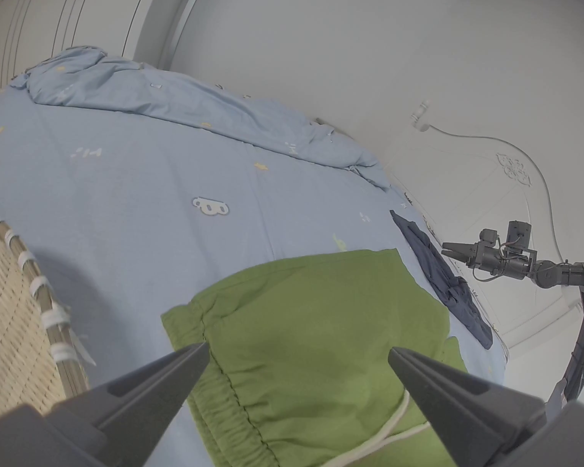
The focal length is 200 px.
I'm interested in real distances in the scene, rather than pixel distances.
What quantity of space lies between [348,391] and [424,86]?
169.3 centimetres

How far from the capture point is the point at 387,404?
15.5 cm

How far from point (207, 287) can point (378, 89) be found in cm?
193.1

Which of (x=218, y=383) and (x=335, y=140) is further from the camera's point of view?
(x=335, y=140)

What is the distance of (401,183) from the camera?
114.0cm

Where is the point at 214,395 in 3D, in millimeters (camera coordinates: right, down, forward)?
(-55, 110, 105)

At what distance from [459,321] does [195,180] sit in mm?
738

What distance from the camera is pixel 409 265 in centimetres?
47.0

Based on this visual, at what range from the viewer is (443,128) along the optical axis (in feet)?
2.979

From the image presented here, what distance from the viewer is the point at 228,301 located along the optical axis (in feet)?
0.559

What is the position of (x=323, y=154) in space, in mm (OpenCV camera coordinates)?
(101, -260, 630)

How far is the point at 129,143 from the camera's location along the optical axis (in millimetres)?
265

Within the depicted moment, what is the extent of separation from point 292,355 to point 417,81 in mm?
1764

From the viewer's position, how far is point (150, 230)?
0.631ft

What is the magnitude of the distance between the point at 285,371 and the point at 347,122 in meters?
1.877

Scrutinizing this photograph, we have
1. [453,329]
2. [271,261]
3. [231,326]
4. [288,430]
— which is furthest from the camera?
[453,329]

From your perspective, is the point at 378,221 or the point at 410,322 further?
the point at 378,221

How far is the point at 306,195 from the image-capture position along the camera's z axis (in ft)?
1.401

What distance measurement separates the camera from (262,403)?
0.115m

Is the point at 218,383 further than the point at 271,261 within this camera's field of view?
No

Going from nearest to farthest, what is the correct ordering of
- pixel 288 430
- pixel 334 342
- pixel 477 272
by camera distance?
pixel 288 430 → pixel 334 342 → pixel 477 272

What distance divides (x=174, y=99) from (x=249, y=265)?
0.462 m

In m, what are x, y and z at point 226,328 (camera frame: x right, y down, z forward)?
(-0.056, 0.080, 0.153)
